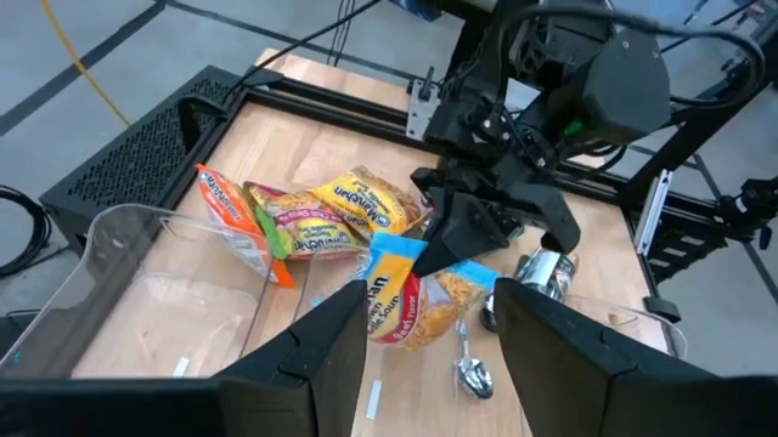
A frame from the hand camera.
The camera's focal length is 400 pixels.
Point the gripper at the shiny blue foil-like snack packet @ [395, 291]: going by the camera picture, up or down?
down

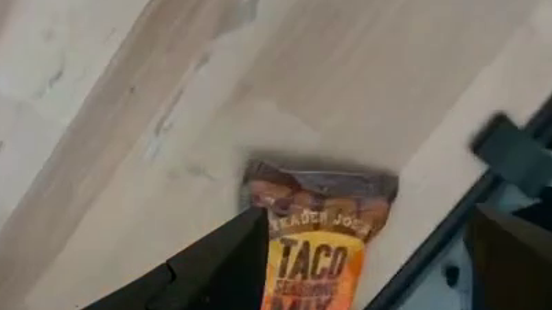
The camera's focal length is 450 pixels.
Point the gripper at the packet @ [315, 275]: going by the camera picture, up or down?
down

